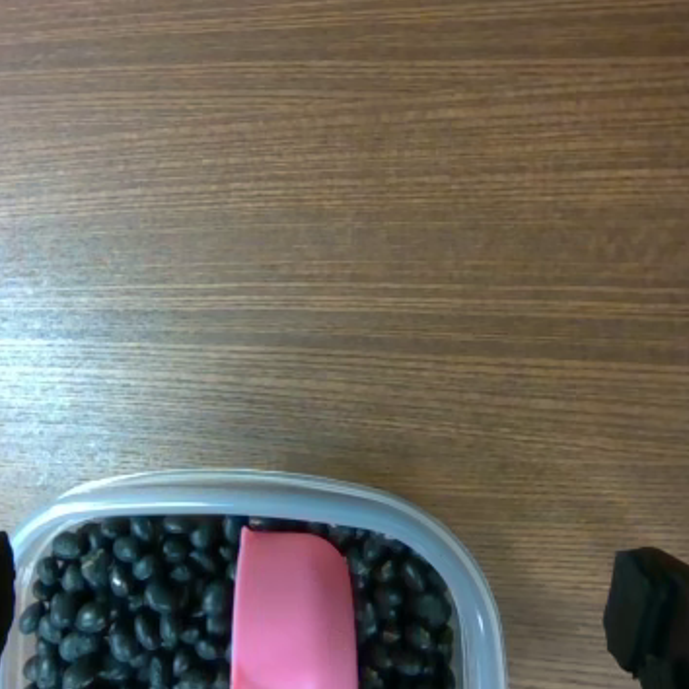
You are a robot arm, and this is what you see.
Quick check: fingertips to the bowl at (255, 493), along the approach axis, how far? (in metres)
Around 0.080 metres forward.
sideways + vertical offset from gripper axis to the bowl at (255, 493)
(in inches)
Aligning the claw with the bowl at (255, 493) in the end effector's frame takes 0.8 inches left and 1.8 inches down.
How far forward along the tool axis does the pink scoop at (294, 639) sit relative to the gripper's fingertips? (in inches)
The pink scoop at (294, 639): 2.2 inches.
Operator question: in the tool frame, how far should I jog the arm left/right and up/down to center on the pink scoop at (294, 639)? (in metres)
Move the gripper 0.007 metres left and 0.078 metres down.
